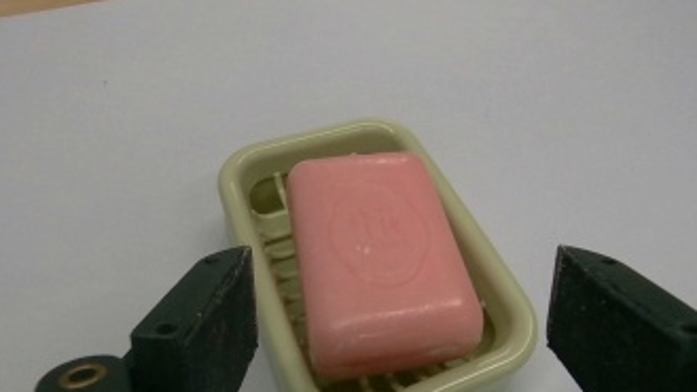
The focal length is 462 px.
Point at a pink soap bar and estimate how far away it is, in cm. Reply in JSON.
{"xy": [382, 255], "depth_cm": 14.3}
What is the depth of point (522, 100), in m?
0.266
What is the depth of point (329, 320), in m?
0.132
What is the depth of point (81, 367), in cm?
6.9
